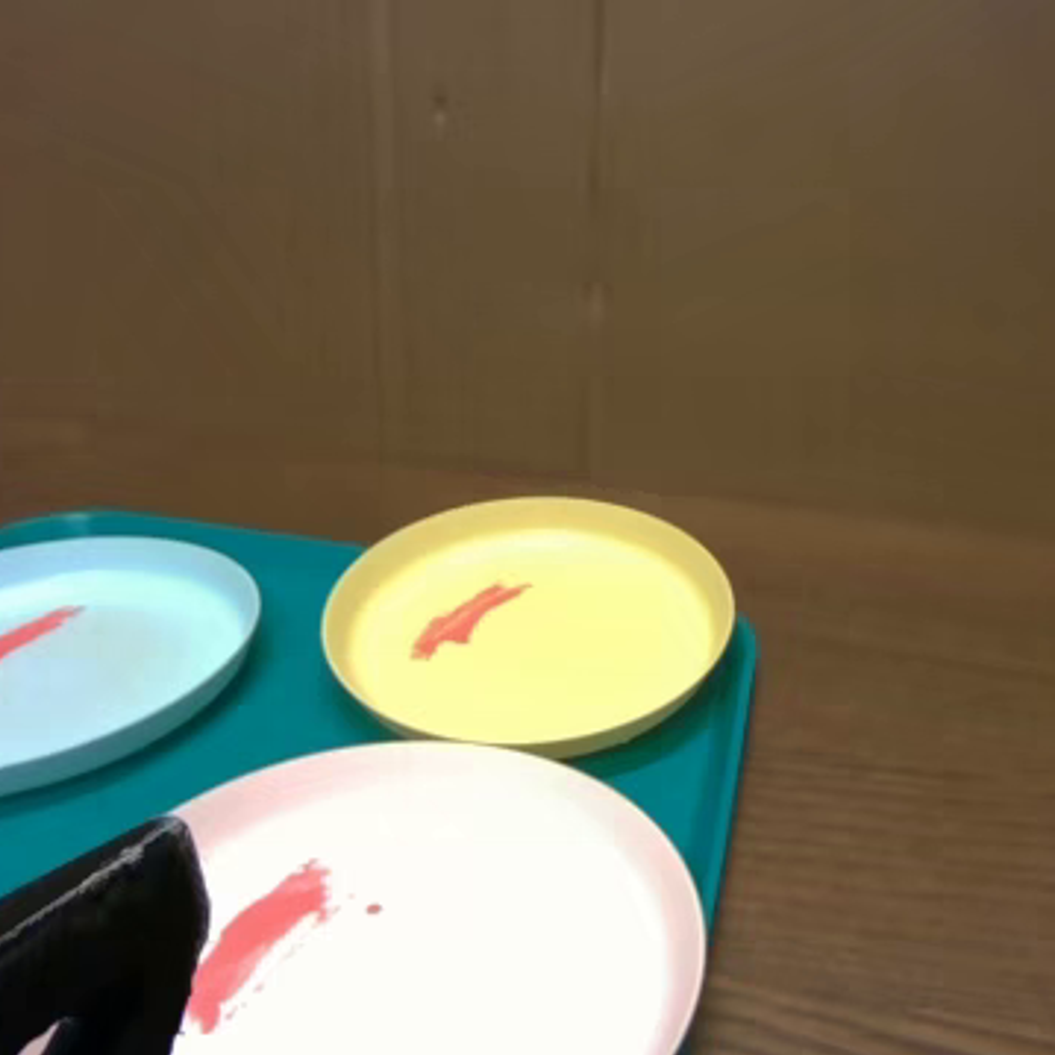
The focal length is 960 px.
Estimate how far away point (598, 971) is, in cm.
28.2
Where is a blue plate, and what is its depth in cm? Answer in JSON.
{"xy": [1, 662], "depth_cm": 41.8}
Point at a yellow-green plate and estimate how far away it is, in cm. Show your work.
Pixel: (530, 621)
Endpoints: (334, 590), (720, 652)
Size in pixels = sqrt((720 - 334)^2 + (652 - 590)^2) = 391 px
Real size: about 18.1 cm
Depth = focal length * real size / size in pixels = 960 * 18.1 / 391 = 44.4 cm
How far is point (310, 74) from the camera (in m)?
0.590
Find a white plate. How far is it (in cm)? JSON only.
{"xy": [442, 900], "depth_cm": 30.5}
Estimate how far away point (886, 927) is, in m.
0.317
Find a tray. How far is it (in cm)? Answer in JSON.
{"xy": [721, 771], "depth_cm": 37.5}
